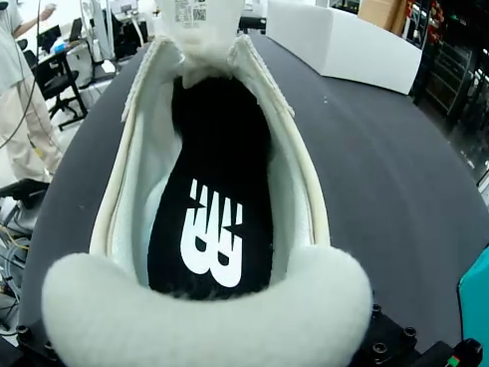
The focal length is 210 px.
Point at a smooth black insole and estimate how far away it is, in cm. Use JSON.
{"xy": [209, 250], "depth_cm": 9.5}
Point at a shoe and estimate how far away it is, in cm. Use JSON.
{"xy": [218, 161], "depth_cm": 12.7}
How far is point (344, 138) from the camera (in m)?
0.206
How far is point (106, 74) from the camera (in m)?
1.410
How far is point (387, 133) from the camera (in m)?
0.221
